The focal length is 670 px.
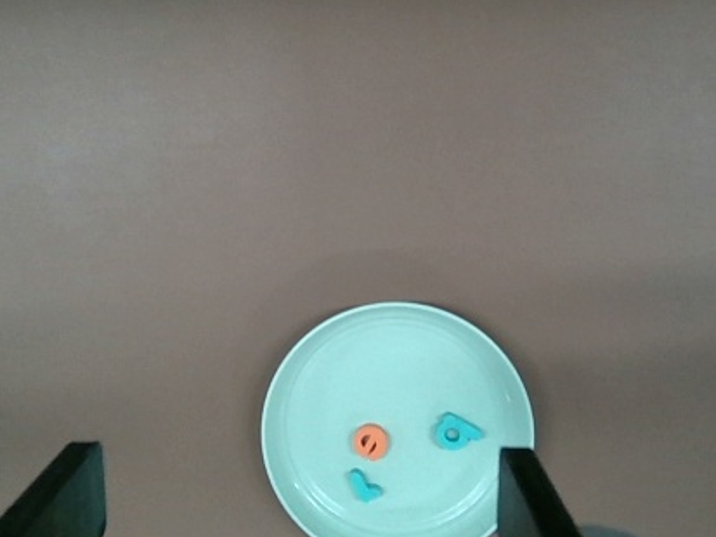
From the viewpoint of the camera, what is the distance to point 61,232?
517mm

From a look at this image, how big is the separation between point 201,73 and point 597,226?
1.039 feet

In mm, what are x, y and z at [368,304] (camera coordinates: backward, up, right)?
(-512, -26, 8)

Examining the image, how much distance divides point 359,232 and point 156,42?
0.694 ft

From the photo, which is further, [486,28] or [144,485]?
[144,485]

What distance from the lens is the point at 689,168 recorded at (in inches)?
19.16

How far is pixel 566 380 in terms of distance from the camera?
0.511 m

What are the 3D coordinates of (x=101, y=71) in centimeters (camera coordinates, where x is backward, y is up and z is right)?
(-50.1, 15.1, -19.7)

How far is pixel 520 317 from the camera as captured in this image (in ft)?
1.662

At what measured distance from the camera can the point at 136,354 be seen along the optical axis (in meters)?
0.526

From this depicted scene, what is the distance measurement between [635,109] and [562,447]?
257 mm

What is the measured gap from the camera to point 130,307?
52.2 cm

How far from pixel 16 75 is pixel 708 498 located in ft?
2.025

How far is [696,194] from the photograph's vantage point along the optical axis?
48.9cm

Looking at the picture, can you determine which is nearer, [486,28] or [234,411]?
[486,28]

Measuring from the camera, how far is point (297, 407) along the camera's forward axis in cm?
51.5

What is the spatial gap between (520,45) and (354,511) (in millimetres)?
371

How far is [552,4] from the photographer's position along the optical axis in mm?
477

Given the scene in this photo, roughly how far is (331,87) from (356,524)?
0.330 m

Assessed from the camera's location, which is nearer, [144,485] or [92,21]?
[92,21]

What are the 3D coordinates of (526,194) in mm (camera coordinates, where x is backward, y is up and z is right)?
(-495, 55, 124)
